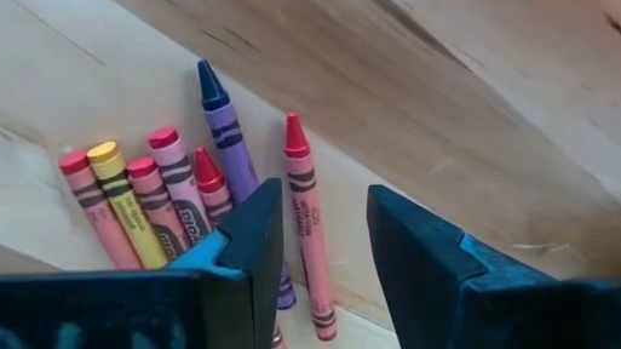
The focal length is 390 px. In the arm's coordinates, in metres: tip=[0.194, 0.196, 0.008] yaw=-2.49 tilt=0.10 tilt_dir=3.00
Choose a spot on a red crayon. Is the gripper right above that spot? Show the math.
Red crayon: at (299, 166)
Spot straight below the gripper: (326, 164)
Error right in the picture: about -0.009 m
Error up in the picture: about 0.003 m
Picture right, in the arm's axes = (cos(yaw), sin(yaw)) = (cos(-2.49), sin(-2.49)) = (-0.795, -0.606)
Picture up, in the arm's axes = (-sin(yaw), cos(yaw)) = (0.606, -0.795)
Move = error right * picture right + error up * picture up = -0.009 * (-0.795, -0.606) + 0.003 * (0.606, -0.795) = (0.009, 0.003) m
Goal = tip + move = (0.194, 0.196) + (0.009, 0.003) = (0.203, 0.199) m
Distance to move = sqrt(0.009^2 + 0.003^2) = 0.009 m
Lined up (within 0.02 m)? 0.009 < 0.02, so yes
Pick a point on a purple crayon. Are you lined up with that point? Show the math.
Purple crayon: at (216, 102)
Spot straight below the gripper: (326, 164)
Error right in the picture: about -0.032 m
Error up in the picture: about 0.024 m
Picture right, in the arm's axes = (cos(yaw), sin(yaw)) = (cos(-2.49), sin(-2.49)) = (-0.795, -0.606)
Picture up, in the arm's axes = (-sin(yaw), cos(yaw)) = (0.606, -0.795)
Move = error right * picture right + error up * picture up = -0.032 * (-0.795, -0.606) + 0.024 * (0.606, -0.795) = (0.040, 0.000) m
Goal = tip + move = (0.194, 0.196) + (0.040, 0.000) = (0.234, 0.196) m
Distance to move = sqrt(0.040^2 + 0.000^2) = 0.040 m
Lined up (within 0.02 m)? 0.040 >= 0.02, so no
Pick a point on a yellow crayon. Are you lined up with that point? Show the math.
Yellow crayon: at (105, 160)
Spot straight below the gripper: (326, 164)
Error right in the picture: about -0.064 m
Error up in the picture: about 0.009 m
Picture right, in the arm's axes = (cos(yaw), sin(yaw)) = (cos(-2.49), sin(-2.49)) = (-0.795, -0.606)
Picture up, in the arm's axes = (-sin(yaw), cos(yaw)) = (0.606, -0.795)
Move = error right * picture right + error up * picture up = -0.064 * (-0.795, -0.606) + 0.009 * (0.606, -0.795) = (0.056, 0.032) m
Goal = tip + move = (0.194, 0.196) + (0.056, 0.032) = (0.250, 0.228) m
Distance to move = sqrt(0.056^2 + 0.032^2) = 0.064 m
Lined up (within 0.02 m)? 0.064 >= 0.02, so no
